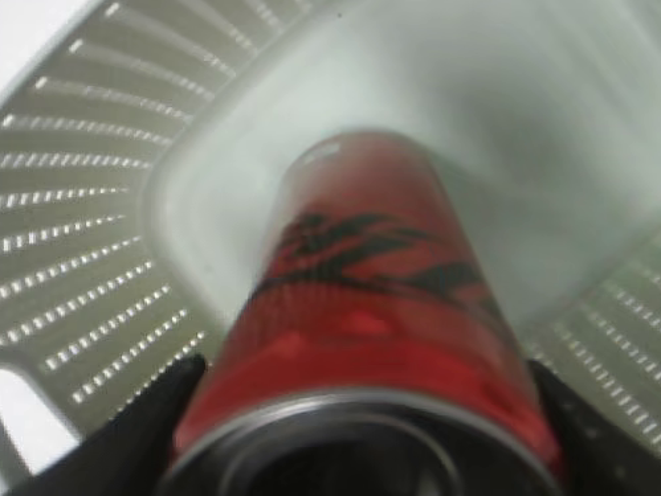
Prompt: From the camera's point of view, is pixel [331, 143] more than 9.2 centimetres away? True or false?
Response: True

Prompt: How far is pixel [613, 335] to pixel [309, 144]?
Response: Approximately 11.2 centimetres

Prompt: Can you tell how far pixel [309, 144] is from the camera?
Response: Approximately 21.8 centimetres

Prompt: Is it pixel [431, 278] or pixel [570, 361] that's farther from the camera?
Response: Pixel [570, 361]

Prompt: Between pixel [412, 483] and pixel [613, 335], which is further from where the shot was taken?
Response: Pixel [613, 335]

Prompt: What is the Euclidean distance between pixel [412, 483] and pixel [331, 143]?
Response: Approximately 14.0 centimetres

